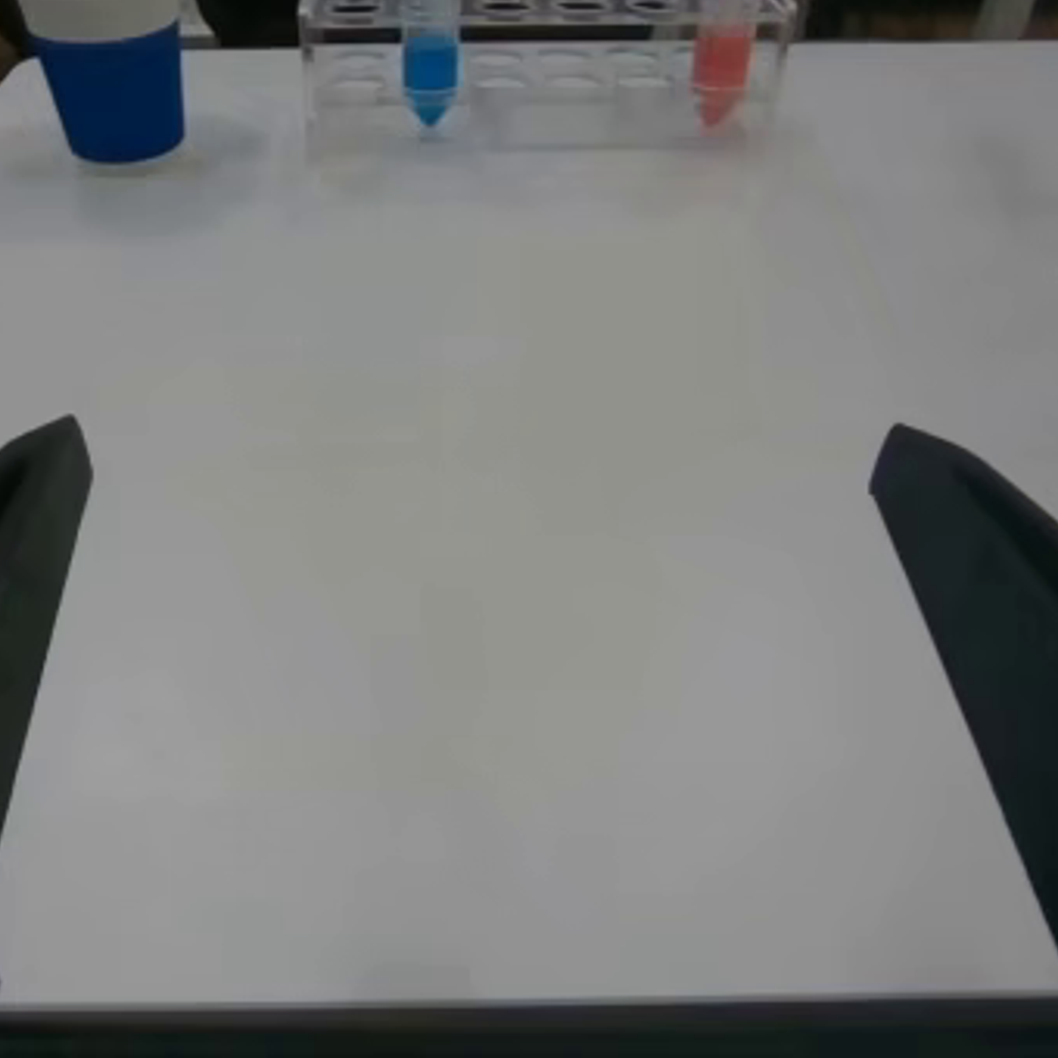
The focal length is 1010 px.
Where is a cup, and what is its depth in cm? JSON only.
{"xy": [132, 119], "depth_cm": 48.2}
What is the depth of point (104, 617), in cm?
29.1
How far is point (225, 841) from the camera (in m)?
0.239
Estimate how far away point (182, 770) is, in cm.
25.4
